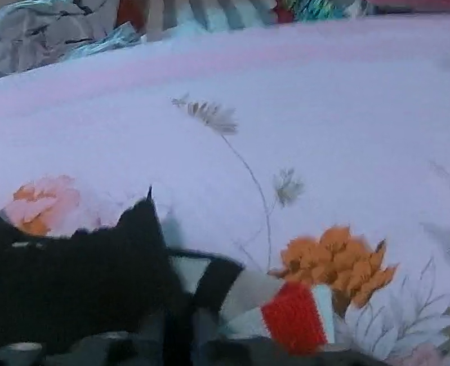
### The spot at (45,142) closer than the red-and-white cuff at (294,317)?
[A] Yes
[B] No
[B]

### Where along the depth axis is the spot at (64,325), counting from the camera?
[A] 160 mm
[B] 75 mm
[A]

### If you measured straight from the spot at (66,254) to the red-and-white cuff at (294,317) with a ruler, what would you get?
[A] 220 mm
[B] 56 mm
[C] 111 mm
[C]

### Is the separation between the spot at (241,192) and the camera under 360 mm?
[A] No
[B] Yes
[B]

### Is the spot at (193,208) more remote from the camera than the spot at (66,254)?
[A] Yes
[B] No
[A]

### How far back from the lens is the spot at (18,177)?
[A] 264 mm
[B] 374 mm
[A]

